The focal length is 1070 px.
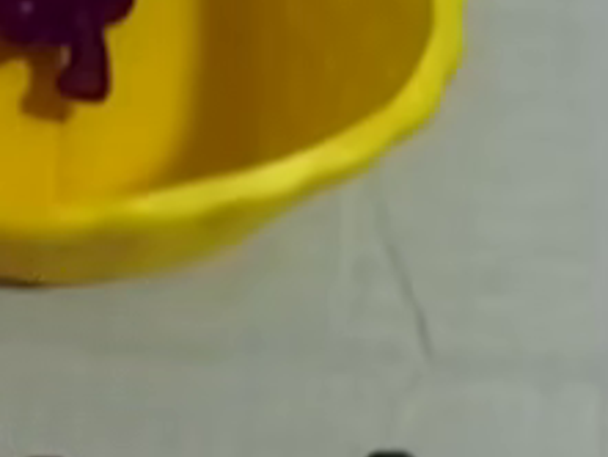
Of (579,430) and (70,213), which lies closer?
(70,213)

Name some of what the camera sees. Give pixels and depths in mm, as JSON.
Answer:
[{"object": "yellow basket", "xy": [92, 232], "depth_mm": 215}]

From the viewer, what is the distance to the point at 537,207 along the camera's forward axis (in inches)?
14.09

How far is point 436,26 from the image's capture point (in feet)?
0.79

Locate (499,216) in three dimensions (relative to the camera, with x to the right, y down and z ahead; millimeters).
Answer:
(66, -4, 355)

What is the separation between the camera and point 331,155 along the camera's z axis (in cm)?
22.9

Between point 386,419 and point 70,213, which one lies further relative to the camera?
point 386,419

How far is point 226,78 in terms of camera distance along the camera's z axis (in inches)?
13.40

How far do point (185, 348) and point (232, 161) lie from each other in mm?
59

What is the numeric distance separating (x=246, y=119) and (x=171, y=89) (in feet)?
0.09

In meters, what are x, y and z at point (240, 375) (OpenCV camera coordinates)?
(-0.019, 0.045, 0.325)

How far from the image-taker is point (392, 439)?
1.070 ft

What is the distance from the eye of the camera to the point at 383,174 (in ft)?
1.16

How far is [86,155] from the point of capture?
32.9 centimetres

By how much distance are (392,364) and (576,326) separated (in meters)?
0.07

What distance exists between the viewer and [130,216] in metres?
0.21

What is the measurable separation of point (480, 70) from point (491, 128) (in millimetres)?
22
